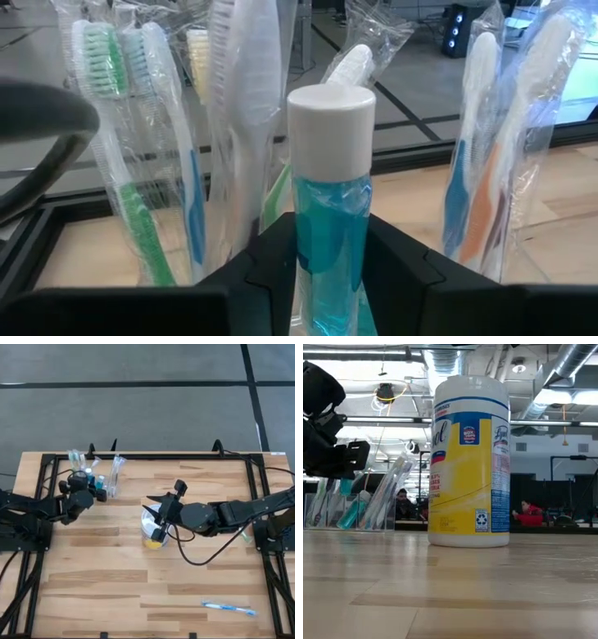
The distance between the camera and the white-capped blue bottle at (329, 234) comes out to 7.9 cm.
